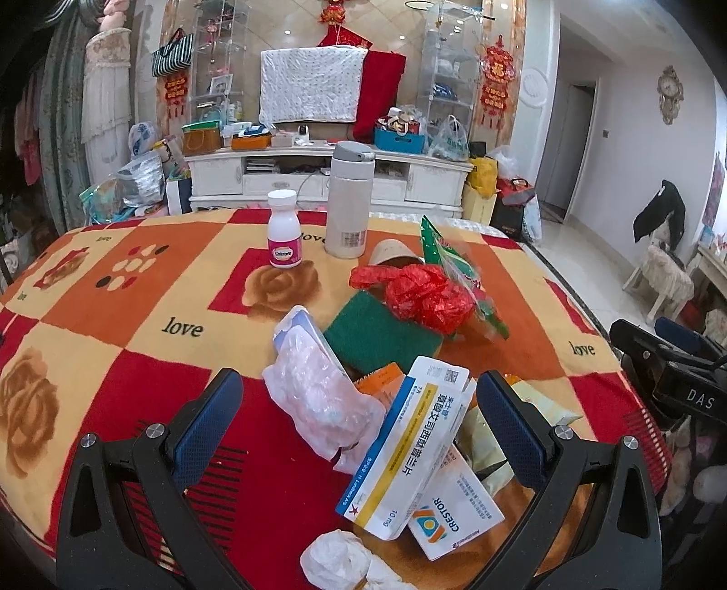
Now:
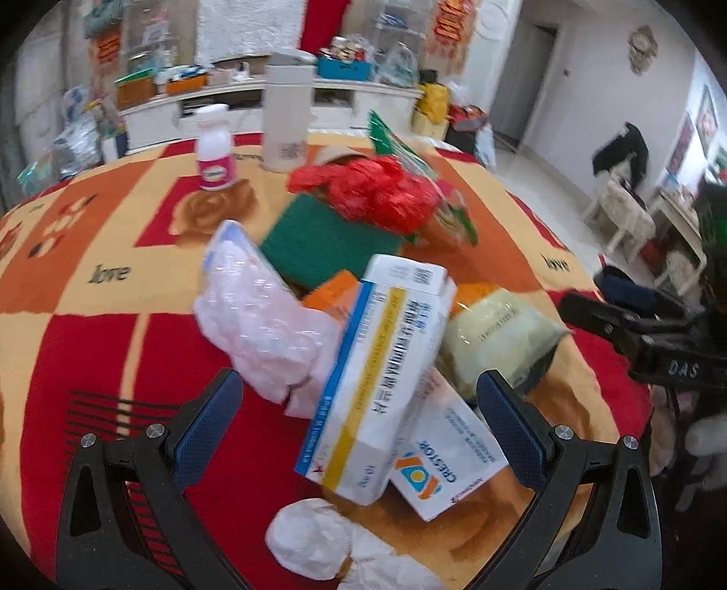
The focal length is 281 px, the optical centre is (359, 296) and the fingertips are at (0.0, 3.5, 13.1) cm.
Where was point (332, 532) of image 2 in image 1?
[356, 557]
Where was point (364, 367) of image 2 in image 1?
[399, 440]
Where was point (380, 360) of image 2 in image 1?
[412, 436]
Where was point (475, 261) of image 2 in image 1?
[505, 352]
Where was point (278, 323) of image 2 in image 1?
[337, 401]
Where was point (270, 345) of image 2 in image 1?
[329, 417]
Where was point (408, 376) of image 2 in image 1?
[431, 449]
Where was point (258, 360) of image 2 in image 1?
[318, 426]
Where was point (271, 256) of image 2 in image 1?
[332, 342]
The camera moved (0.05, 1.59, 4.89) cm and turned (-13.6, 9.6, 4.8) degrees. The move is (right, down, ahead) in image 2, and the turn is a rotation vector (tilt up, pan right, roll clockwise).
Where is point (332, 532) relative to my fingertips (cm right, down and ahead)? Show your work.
Match in image 1: (356, 557)
Lens distortion: too large to triangulate
Estimated depth ≈ 9.5 cm
Right of the camera ≈ -1.3 cm
Down from the camera ≈ 10.9 cm
From the fingertips = (right, down, depth) − fingertips = (-1.3, 10.9, 9.5) − (0.0, 3.5, 13.1) = (-1.3, 7.4, -3.6) cm
Between the fingers? no
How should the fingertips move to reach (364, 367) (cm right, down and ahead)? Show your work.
Match in image 1: (399, 440)
Lens distortion: too large to triangulate
Estimated depth ≈ 13.2 cm
Right of the camera = (x − centre x) × depth / focal length = (364 − 359) × 13.2 / 281 = 0.2 cm
Down from the camera = (y − centre y) × depth / focal length = (367 − 296) × 13.2 / 281 = 3.3 cm
From the fingertips = (right, down, depth) − fingertips = (0.2, 3.3, 13.2) − (0.0, 3.5, 13.1) = (0.2, -0.2, 0.1) cm
Between the fingers? yes
